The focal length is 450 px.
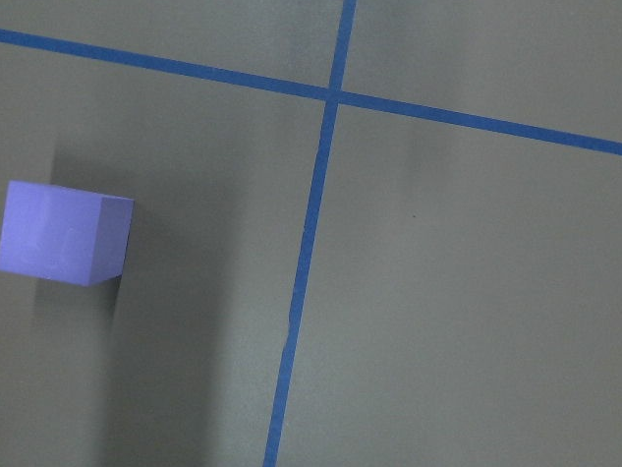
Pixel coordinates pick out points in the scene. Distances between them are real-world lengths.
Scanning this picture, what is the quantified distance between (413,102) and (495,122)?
0.227 ft

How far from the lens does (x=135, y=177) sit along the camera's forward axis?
355 mm

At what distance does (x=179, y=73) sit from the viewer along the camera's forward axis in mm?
354

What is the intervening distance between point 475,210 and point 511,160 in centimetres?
5.0

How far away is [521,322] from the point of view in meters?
0.372

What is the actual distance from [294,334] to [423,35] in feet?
0.853

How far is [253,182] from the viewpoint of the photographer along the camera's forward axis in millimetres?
359

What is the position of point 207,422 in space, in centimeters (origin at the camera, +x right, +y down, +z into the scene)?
(-8.3, 15.1, 36.4)

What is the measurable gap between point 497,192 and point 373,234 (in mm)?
107

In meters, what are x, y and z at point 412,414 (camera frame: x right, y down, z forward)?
(0.083, 0.148, 0.371)

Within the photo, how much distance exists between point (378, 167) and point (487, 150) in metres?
0.090

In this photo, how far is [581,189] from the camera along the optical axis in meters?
0.370

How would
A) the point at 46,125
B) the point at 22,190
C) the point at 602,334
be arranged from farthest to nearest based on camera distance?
the point at 602,334 → the point at 46,125 → the point at 22,190

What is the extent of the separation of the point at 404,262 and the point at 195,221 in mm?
170

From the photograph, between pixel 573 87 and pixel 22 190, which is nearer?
pixel 22 190

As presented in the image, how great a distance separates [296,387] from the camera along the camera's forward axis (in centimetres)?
36.6

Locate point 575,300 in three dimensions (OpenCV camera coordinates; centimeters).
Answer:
(21.8, 5.5, 37.4)

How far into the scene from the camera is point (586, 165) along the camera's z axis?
1.213 feet

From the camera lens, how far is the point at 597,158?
1.213 ft

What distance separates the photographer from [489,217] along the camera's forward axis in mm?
368

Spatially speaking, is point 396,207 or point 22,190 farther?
point 396,207

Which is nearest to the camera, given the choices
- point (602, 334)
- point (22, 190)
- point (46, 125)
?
point (22, 190)
